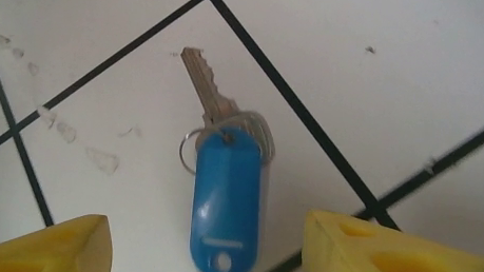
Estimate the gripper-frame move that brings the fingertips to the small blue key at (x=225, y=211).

Right: 0.7 cm, down: 2.3 cm and forward: 3.1 cm

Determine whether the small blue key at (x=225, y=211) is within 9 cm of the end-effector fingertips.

Yes

